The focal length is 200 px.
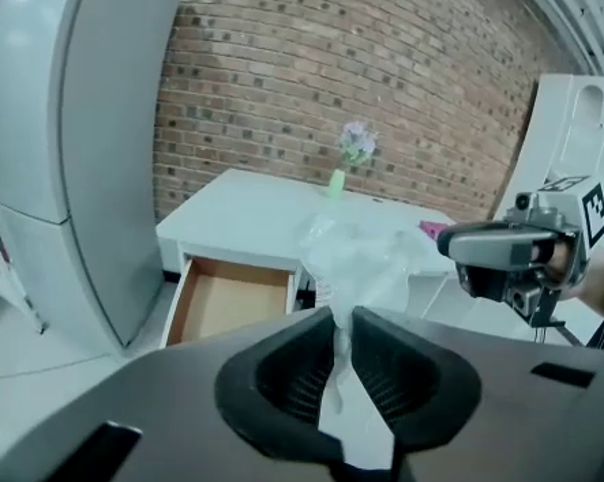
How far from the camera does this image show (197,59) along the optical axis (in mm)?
720

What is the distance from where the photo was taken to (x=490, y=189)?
1.140 meters

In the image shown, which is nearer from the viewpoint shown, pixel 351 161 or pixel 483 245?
pixel 483 245

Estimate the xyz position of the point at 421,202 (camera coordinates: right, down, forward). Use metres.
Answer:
(0.773, -0.240, 1.168)

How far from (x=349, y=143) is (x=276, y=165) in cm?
41.3

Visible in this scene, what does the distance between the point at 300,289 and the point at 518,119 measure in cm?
205.7

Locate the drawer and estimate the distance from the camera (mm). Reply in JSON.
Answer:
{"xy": [229, 301], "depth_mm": 665}

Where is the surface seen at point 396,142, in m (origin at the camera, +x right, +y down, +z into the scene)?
(0.507, -0.541, 0.964)

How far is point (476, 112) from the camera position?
33.26 inches

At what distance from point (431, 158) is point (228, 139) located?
1.154 metres

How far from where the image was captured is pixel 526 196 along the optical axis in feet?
0.459

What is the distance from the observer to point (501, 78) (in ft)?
2.286

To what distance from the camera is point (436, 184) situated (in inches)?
43.53

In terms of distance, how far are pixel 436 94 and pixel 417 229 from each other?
0.807 meters

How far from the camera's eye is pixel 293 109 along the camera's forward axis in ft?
2.856

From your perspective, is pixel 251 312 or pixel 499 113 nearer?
pixel 251 312

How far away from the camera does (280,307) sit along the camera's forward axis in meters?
0.680

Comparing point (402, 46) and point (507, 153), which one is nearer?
point (402, 46)
